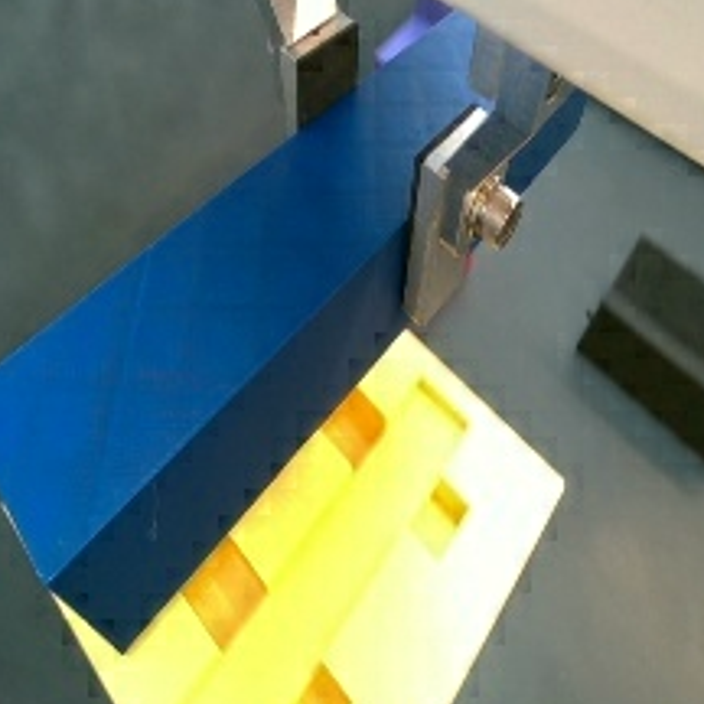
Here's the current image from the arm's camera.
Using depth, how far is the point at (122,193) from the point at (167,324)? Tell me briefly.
319 millimetres
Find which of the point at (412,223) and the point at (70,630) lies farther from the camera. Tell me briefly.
The more distant is the point at (70,630).
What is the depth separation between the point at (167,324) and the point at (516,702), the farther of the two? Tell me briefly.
Around 191 millimetres, I think.
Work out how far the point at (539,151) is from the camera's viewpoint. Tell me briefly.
I'd estimate 179 millimetres.
